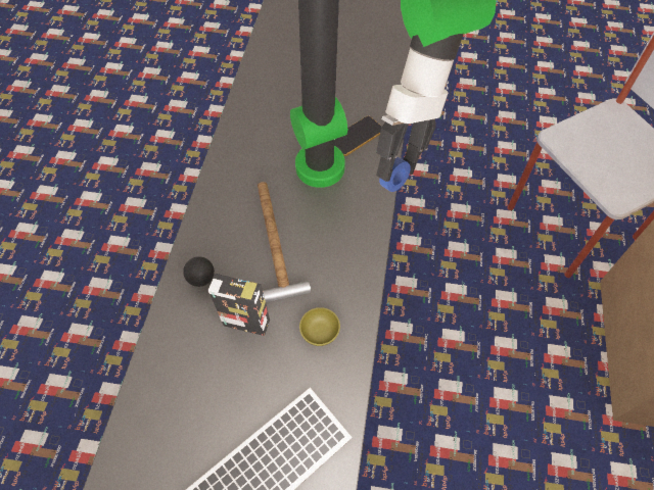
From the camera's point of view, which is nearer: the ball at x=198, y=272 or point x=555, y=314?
the ball at x=198, y=272
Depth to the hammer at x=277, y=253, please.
4.2 feet
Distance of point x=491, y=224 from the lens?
7.8 feet
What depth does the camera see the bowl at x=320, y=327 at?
4.0 feet
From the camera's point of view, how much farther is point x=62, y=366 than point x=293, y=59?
1.4 feet
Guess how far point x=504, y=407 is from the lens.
6.5 feet
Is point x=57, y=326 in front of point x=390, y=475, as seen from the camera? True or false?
false
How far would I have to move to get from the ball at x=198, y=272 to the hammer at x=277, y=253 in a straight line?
0.6 feet
